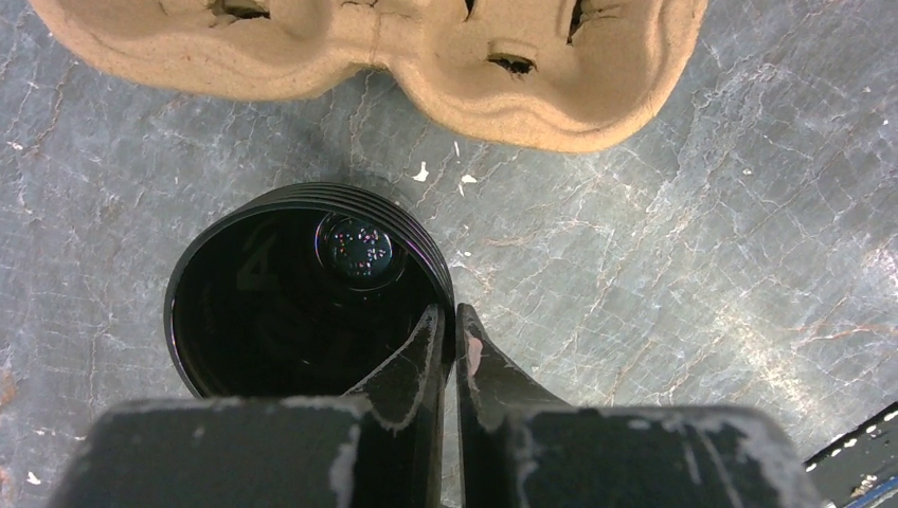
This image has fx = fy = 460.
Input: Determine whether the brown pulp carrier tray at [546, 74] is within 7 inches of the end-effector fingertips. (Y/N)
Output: Y
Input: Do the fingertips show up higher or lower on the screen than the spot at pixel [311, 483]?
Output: higher
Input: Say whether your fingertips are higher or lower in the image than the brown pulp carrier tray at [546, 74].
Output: lower
